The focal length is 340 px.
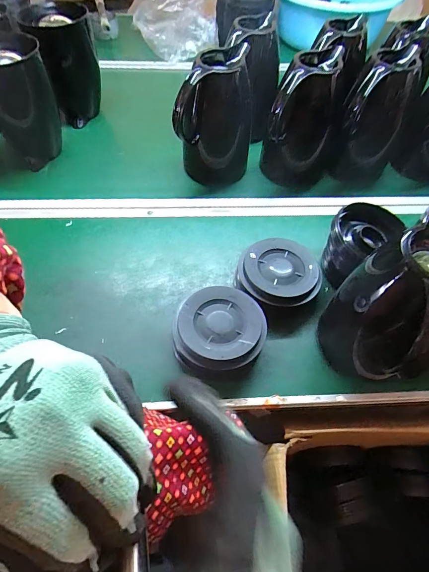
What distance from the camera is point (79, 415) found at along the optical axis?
0.147 metres

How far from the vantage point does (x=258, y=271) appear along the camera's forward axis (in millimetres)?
500

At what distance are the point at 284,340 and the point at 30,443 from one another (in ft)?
1.280

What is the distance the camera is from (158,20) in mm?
1041

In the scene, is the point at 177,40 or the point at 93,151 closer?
the point at 93,151

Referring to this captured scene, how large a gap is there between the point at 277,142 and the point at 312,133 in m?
0.070

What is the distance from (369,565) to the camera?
0.505m

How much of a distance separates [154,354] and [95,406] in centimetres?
31.9

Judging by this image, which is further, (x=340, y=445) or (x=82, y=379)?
(x=340, y=445)

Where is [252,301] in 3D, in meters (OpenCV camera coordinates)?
(0.052, 0.021, 0.460)

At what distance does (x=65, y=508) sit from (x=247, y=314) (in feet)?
1.103

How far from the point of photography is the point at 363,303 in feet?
1.302

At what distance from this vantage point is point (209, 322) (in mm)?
449

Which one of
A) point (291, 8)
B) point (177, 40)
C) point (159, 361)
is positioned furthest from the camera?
point (177, 40)

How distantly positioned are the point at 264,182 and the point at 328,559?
66.1 centimetres

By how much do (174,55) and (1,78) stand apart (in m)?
0.505

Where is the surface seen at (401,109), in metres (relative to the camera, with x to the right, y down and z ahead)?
(0.332, -0.313, 0.598)

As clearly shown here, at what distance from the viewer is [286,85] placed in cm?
52.5

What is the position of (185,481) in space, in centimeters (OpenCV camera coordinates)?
(-2.7, 18.4, 31.7)

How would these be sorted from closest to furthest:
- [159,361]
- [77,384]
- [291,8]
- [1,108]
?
[77,384], [159,361], [1,108], [291,8]

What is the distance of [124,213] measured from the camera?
61.0 centimetres

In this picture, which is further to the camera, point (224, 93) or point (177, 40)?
point (177, 40)

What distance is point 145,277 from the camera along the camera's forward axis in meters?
0.529
